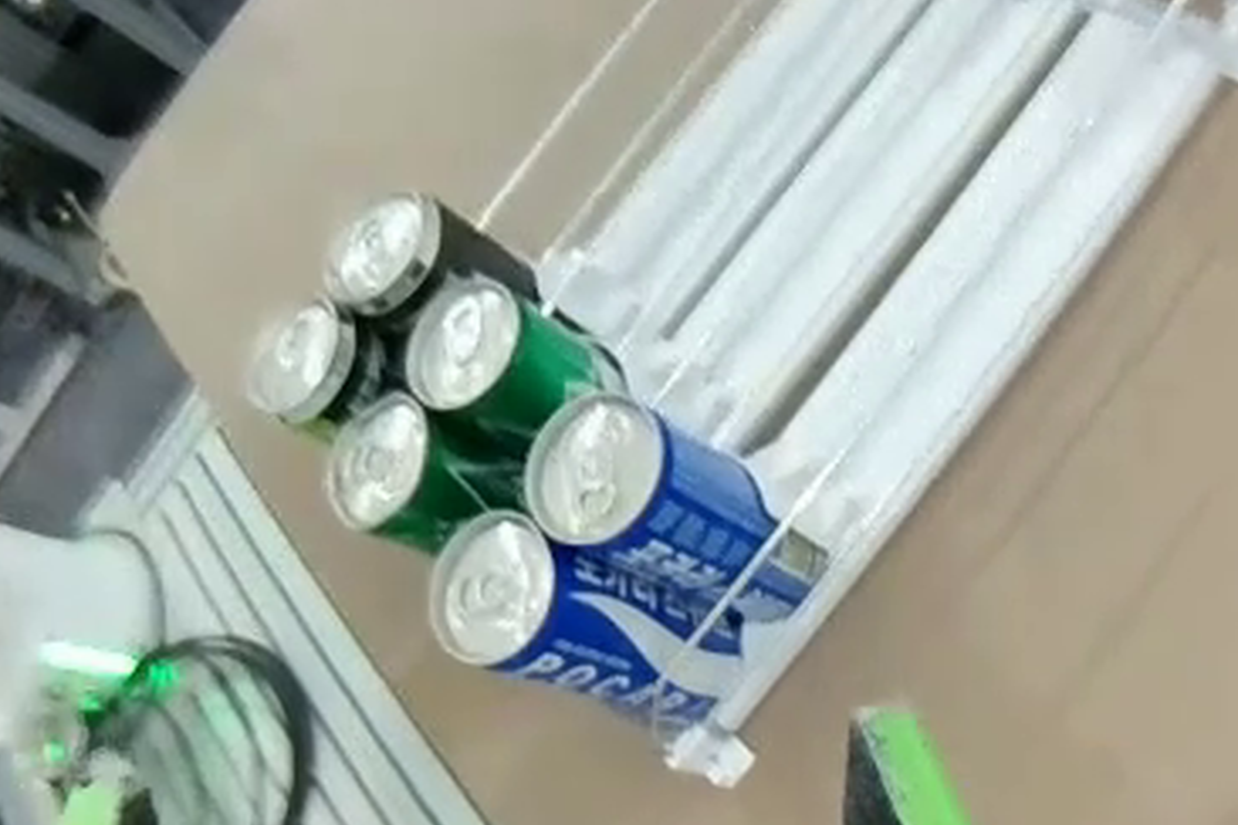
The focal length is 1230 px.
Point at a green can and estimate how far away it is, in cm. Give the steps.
Pixel: (492, 360)
Endpoints: (470, 431), (542, 316)
Span in the image = √((542 - 470)² + (431 - 316)²) = 136 px
Actual span ≈ 4.9 cm
Distance from the camera = focal length · actual span / span in the image = 1230 · 4.9 / 136 = 44.3 cm
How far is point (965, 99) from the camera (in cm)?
51.6
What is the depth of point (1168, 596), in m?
0.409
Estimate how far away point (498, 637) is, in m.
0.392
